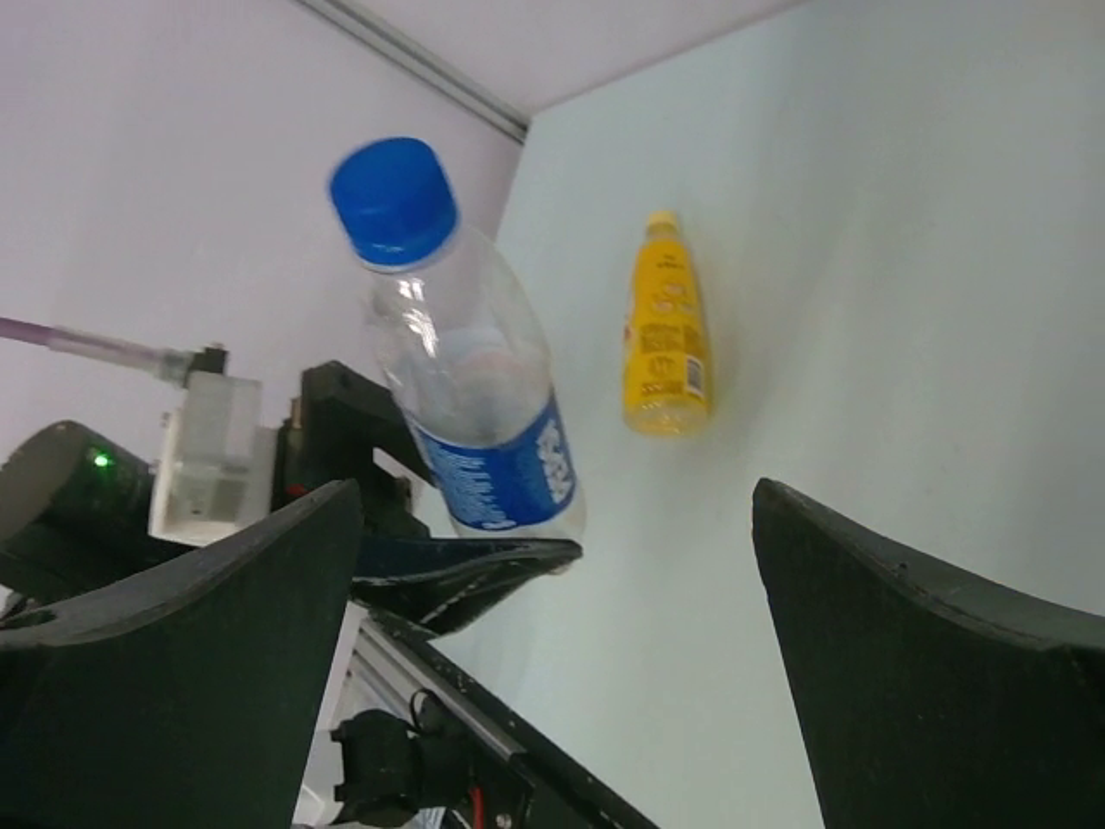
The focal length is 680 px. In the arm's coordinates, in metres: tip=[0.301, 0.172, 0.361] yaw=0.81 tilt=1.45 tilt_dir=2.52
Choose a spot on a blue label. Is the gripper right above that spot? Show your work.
Blue label: at (508, 484)
Where the gripper would land: (1050, 656)
Error right in the image ≈ -0.087 m
Error up in the image ≈ 0.044 m
Image right, in the arm's axes = (cos(yaw), sin(yaw)) = (cos(0.81), sin(0.81)) = (0.689, 0.724)
Image up, in the arm's axes = (-sin(yaw), cos(yaw)) = (-0.724, 0.689)
Move = error right * image right + error up * image up = -0.087 * (0.689, 0.724) + 0.044 * (-0.724, 0.689) = (-0.092, -0.033) m
New position = tip + move = (0.301, 0.172) + (-0.092, -0.033) = (0.209, 0.139) m
Length of the move = sqrt((-0.092)^2 + (-0.033)^2) = 0.098 m
Lined up (within 0.02 m)? 0.098 >= 0.02, so no
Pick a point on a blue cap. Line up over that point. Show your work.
Blue cap: at (389, 190)
Where the gripper would land: (1050, 656)
Error right in the image ≈ -0.013 m
Error up in the image ≈ 0.073 m
Image right, in the arm's axes = (cos(yaw), sin(yaw)) = (cos(0.81), sin(0.81)) = (0.689, 0.724)
Image up, in the arm's axes = (-sin(yaw), cos(yaw)) = (-0.724, 0.689)
Move = error right * image right + error up * image up = -0.013 * (0.689, 0.724) + 0.073 * (-0.724, 0.689) = (-0.062, 0.041) m
New position = tip + move = (0.301, 0.172) + (-0.062, 0.041) = (0.239, 0.213) m
Length of the move = sqrt((-0.062)^2 + 0.041^2) = 0.074 m
Already lined up (within 0.02 m)? 0.074 >= 0.02, so no
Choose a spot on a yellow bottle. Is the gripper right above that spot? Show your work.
Yellow bottle: at (665, 380)
Where the gripper would land: (1050, 656)
Error right in the image ≈ -0.177 m
Error up in the image ≈ 0.219 m
Image right, in the arm's axes = (cos(yaw), sin(yaw)) = (cos(0.81), sin(0.81)) = (0.689, 0.724)
Image up, in the arm's axes = (-sin(yaw), cos(yaw)) = (-0.724, 0.689)
Move = error right * image right + error up * image up = -0.177 * (0.689, 0.724) + 0.219 * (-0.724, 0.689) = (-0.281, 0.023) m
New position = tip + move = (0.301, 0.172) + (-0.281, 0.023) = (0.020, 0.195) m
Length of the move = sqrt((-0.281)^2 + 0.023^2) = 0.282 m
Lined up (within 0.02 m)? 0.282 >= 0.02, so no
